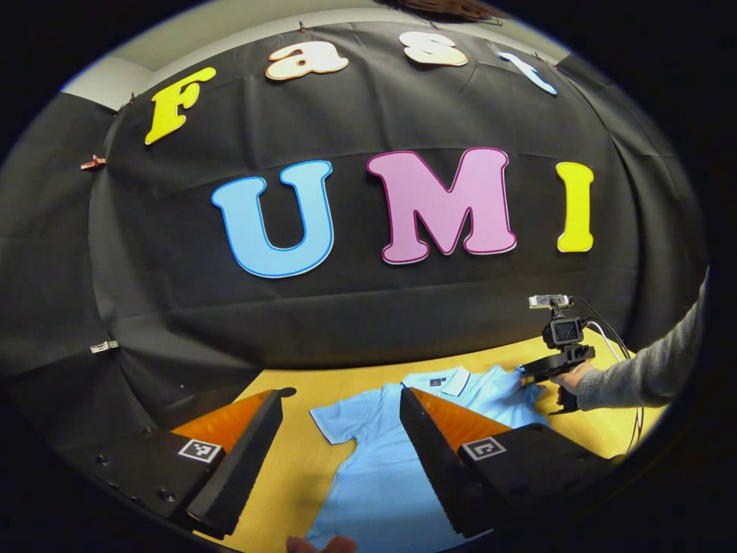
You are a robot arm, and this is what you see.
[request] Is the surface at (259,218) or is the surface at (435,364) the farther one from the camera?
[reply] the surface at (435,364)
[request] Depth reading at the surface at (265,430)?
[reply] 0.096 m
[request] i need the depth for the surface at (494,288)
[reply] 0.608 m
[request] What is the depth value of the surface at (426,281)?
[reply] 0.596 m
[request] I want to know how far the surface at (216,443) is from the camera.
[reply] 0.065 m
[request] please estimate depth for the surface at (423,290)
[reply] 0.604 m
